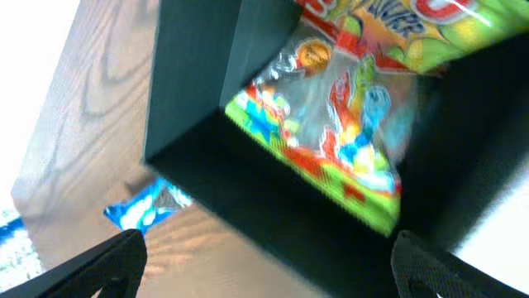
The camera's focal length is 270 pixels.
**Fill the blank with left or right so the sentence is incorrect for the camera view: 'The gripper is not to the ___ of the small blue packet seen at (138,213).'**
right

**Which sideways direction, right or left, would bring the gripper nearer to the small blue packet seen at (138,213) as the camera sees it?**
left

